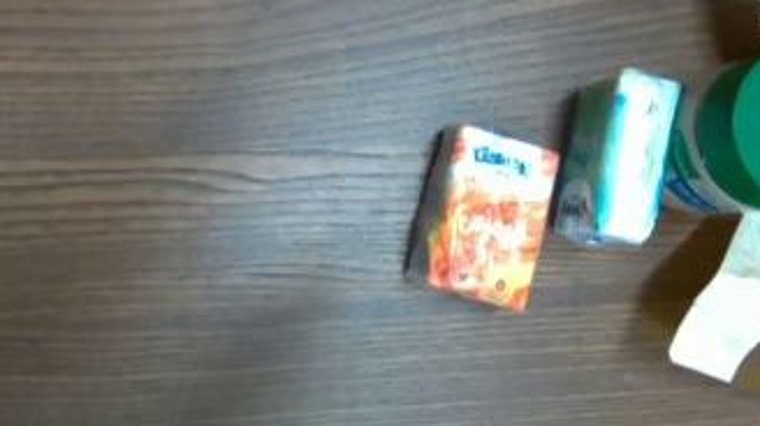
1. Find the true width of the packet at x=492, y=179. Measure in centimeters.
5.5 centimeters
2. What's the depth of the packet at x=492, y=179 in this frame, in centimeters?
33.7 centimeters
